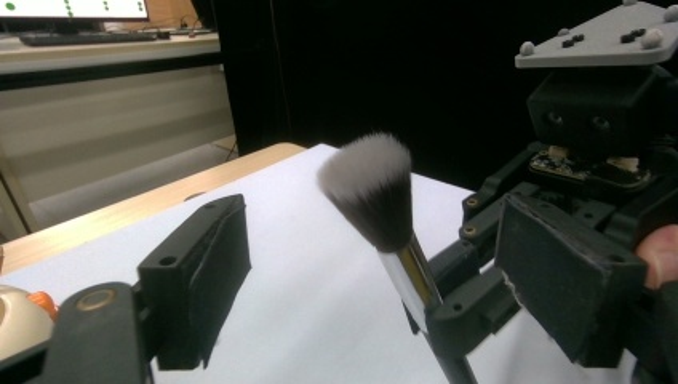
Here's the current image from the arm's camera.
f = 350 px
If you stretched a string from point <526, 341> straight to point <123, 79>, how long would it be? Taking depth into account, point <526, 341> and point <123, 79> are 1582 millimetres apart.
What distance is point <398, 261> from the camera at? The distance between the lens and point <398, 261> is 105 millimetres.
Note to self: check how much farther point <526, 341> is from the camera than point <554, 231>. The depth offset of point <526, 341> relative to point <554, 231> is 203 millimetres.
Compute the norm of the vector from point <403, 170> to point <125, 244>. Point <125, 244> lies at a distance from point <403, 170> of about 383 millimetres.
is point <123, 79> closer than 700 millimetres to the camera no
